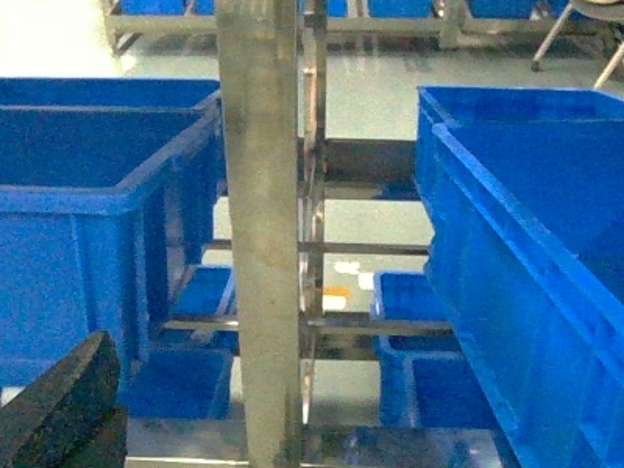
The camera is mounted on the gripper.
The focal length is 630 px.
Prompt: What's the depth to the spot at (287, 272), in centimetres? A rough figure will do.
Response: Maybe 36 cm.

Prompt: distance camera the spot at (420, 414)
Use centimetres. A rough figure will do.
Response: Roughly 96 cm from the viewpoint.

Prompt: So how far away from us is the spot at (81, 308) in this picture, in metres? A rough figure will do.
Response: Its depth is about 0.47 m.

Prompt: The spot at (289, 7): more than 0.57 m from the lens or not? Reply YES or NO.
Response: NO

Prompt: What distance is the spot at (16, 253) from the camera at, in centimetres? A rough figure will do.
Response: Its depth is about 46 cm.

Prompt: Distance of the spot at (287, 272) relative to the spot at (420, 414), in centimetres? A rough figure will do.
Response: roughly 67 cm

